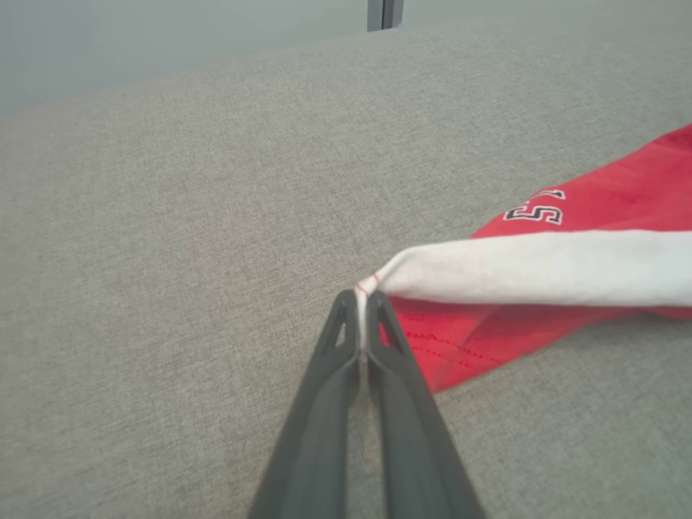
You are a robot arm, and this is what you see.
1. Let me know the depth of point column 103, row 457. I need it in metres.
About 0.120 m from the camera.
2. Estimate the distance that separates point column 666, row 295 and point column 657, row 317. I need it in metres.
Looks like 0.045 m.
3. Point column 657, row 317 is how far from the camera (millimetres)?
That's 144 mm.
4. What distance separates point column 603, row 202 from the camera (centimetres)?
Maybe 15.5 cm.
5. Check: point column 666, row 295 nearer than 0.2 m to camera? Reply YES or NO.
YES
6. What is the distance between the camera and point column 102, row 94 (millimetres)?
It's 268 mm away.
